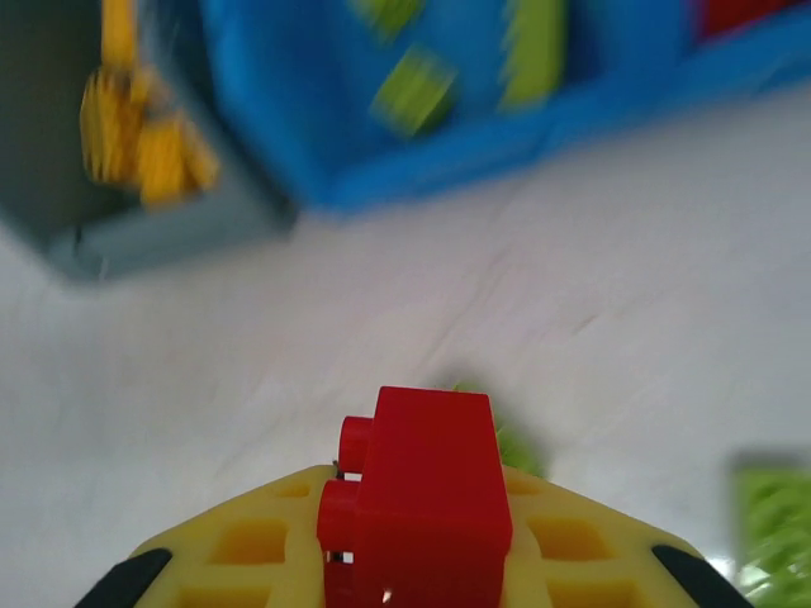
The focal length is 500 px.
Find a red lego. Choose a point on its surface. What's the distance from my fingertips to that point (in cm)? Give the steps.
Where the fingertips would meet: pixel (407, 493), depth ≈ 9.3 cm
Red lego: pixel (423, 525), depth ≈ 5.9 cm
Ahead = object depth - fingertip depth = 5.9 - 9.3 = -3.4 cm
Right of the fingertips ≈ 0.1 cm
Down from the fingertips ≈ -0.9 cm
Straight-line distance = √(ahead² + right² + down²) = √((-3.4)² + 0.1² + (-0.9)²) = 3.5 cm
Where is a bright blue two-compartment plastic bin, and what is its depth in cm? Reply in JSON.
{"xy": [299, 66], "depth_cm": 24.3}
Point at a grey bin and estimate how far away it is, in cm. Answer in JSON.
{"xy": [91, 231], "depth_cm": 27.9}
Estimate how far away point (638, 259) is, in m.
0.24
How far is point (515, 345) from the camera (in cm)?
26.2
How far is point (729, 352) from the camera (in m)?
0.23
